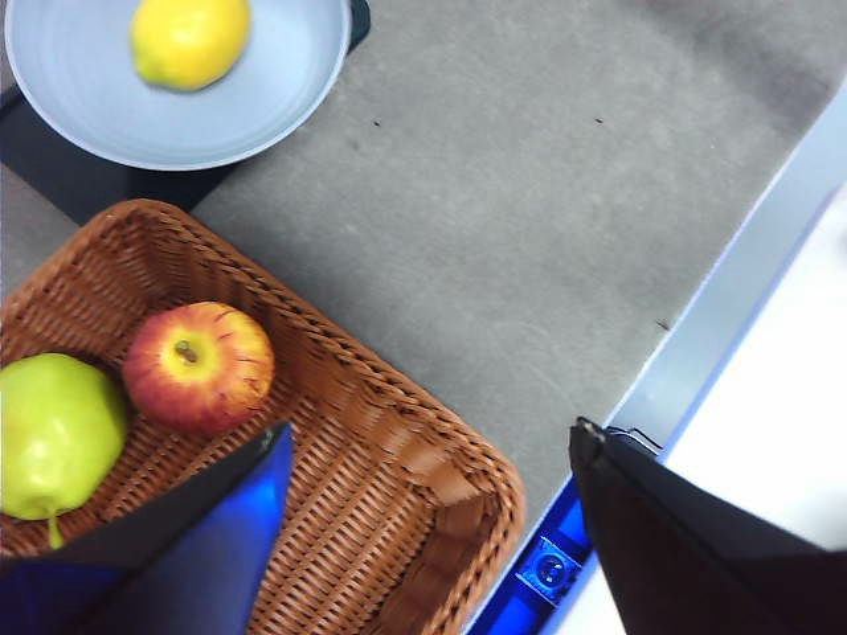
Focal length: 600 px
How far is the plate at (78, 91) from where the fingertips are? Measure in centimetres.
Close to 44.3 cm.
